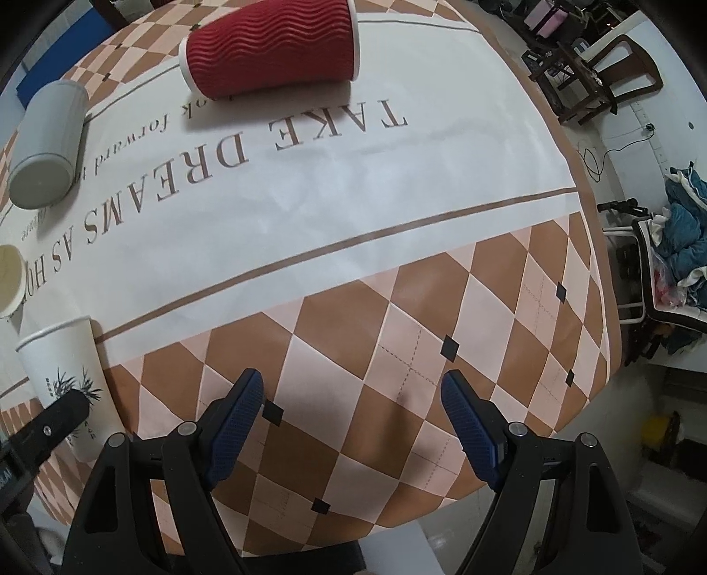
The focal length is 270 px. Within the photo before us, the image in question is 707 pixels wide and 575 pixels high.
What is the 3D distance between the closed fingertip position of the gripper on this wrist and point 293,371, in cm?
4.3

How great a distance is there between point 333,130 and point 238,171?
6.8 cm

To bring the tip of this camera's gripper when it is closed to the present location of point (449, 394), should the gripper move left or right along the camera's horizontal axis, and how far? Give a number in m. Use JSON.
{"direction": "right", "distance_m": 0.038}

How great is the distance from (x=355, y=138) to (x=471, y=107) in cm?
11.3

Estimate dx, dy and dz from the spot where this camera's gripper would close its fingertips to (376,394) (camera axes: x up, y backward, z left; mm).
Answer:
(-21, -31, -14)

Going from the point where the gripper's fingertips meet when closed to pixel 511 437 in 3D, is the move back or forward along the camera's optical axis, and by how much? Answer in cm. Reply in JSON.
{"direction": "back", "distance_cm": 7.0}

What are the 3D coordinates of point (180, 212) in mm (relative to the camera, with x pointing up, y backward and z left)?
(57, -145, 111)

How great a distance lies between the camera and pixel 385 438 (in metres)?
0.16

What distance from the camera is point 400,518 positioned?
0.16m

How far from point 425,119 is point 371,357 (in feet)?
0.57

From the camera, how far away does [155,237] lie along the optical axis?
143 mm

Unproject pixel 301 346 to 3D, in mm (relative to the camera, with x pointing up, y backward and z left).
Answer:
(-27, -155, 29)

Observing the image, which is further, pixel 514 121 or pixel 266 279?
pixel 514 121

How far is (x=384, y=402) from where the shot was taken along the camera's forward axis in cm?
16.1

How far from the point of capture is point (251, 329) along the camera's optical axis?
5.96 inches

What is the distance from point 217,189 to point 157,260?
0.200ft

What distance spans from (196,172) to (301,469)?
20.9cm

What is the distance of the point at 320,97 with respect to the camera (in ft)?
0.51

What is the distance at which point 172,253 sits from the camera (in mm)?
144

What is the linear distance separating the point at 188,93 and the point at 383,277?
217 mm

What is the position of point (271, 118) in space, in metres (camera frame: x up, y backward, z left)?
(0.125, -0.151, 0.055)

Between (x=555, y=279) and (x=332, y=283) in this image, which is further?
(x=555, y=279)

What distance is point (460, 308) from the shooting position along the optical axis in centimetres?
16.7

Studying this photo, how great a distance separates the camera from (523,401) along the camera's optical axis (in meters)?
0.17

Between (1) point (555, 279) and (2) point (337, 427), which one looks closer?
(2) point (337, 427)
